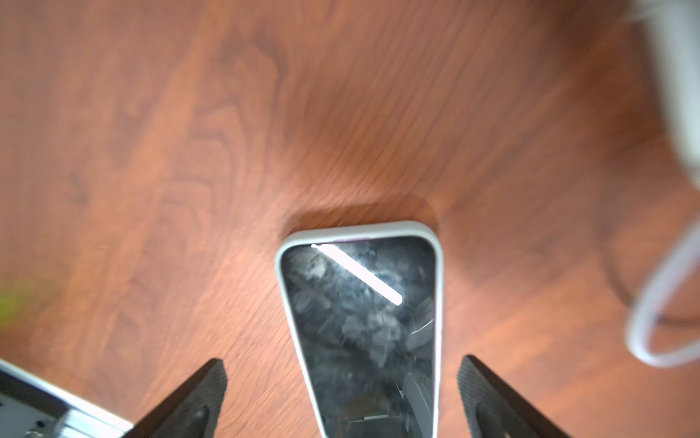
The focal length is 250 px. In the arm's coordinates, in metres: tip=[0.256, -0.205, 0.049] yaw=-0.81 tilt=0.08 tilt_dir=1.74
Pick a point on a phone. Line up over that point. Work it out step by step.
Phone: pixel (360, 322)
Where the gripper would land: (348, 309)
Offset right in the image ≈ 0.005 m
Offset up in the image ≈ -0.008 m
Image right, in the arm's axes = (cos(yaw), sin(yaw)) = (cos(-0.81), sin(-0.81)) = (0.689, -0.724)
Image up, in the arm's axes = (-sin(yaw), cos(yaw)) = (0.724, 0.689)
Move = offset right * image right + offset up * image up = 0.005 * (0.689, -0.724) + (-0.008) * (0.724, 0.689) = (-0.002, -0.009) m
New position = tip + move = (0.256, -0.205) + (-0.002, -0.009) = (0.254, -0.214) m
Length of the move = sqrt((-0.002)^2 + (-0.009)^2) = 0.009 m
Already lined up (within 0.02 m)? 0.009 < 0.02, so yes
